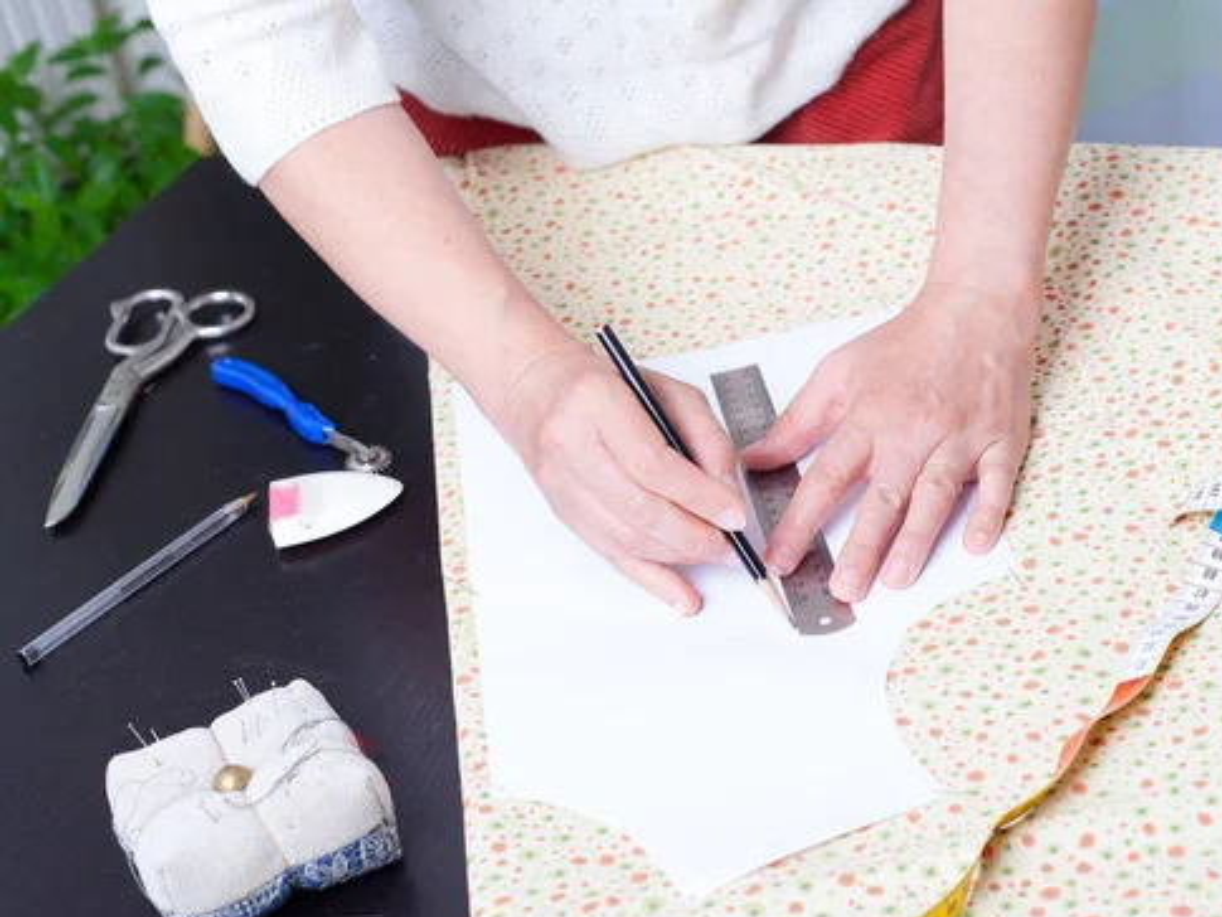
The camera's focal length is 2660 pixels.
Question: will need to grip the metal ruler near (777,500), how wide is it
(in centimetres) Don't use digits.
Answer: Three centimetres.

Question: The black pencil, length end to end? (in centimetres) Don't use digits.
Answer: Seventeen centimetres.

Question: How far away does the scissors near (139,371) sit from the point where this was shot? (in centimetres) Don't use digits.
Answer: One hundred forty-two centimetres.

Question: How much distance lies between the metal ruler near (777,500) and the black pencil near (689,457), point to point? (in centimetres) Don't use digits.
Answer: Five centimetres.

